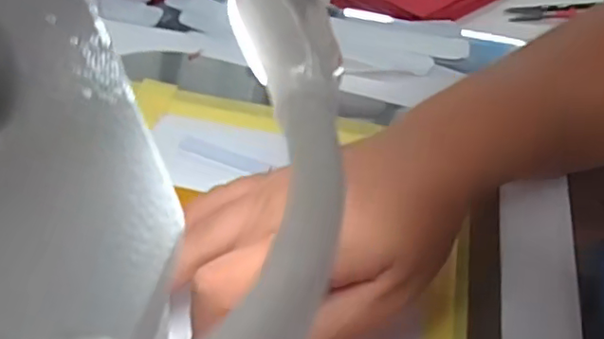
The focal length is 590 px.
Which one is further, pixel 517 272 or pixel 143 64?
pixel 143 64

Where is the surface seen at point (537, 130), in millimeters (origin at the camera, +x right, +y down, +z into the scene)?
(131, -22, 317)

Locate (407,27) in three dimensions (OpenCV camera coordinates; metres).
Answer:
(0.088, -0.117, 0.482)

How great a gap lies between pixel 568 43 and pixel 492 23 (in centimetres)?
20.6

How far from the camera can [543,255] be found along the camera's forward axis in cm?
34.2

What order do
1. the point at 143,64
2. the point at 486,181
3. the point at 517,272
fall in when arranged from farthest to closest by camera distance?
1. the point at 143,64
2. the point at 517,272
3. the point at 486,181

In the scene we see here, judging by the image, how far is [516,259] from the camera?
33.8 centimetres

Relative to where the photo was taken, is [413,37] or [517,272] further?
[413,37]

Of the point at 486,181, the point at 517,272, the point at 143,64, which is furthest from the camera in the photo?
the point at 143,64

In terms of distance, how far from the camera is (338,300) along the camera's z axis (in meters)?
0.26

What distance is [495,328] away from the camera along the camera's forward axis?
0.999 feet

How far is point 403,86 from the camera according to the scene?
0.44 m

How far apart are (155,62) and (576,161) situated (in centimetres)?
30.9

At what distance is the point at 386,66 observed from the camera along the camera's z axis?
451 mm

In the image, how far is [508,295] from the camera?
0.32 m

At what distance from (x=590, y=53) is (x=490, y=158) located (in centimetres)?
10.5

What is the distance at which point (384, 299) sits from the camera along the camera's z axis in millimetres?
256

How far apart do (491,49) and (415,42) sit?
0.286 feet

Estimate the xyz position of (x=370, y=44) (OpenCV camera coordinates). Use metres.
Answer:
(0.054, -0.097, 0.457)

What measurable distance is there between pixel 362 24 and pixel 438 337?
26.5 cm

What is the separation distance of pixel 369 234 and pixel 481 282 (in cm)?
9.8

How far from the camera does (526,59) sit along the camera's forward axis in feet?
1.12
